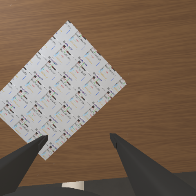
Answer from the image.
In the end effector frame, the vertical misalignment between the approach axis and the sheet of paper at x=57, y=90 is 6.3 centimetres up.
Looking down the gripper's axis, the fingertips are behind the sheet of paper by 11.7 centimetres.
To line up with the sheet of paper, the gripper must shift left.
